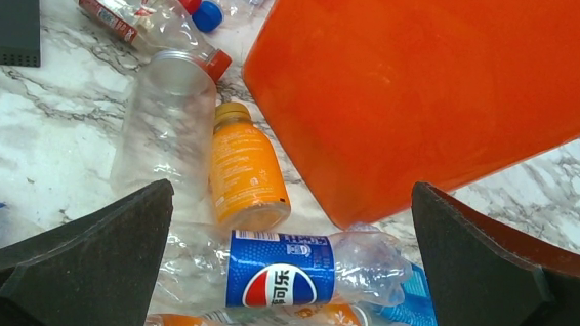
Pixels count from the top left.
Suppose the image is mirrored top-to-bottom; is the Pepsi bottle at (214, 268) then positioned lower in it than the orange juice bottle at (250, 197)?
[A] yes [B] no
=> [B] no
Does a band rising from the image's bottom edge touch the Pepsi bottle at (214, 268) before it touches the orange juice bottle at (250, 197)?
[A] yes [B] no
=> [A] yes
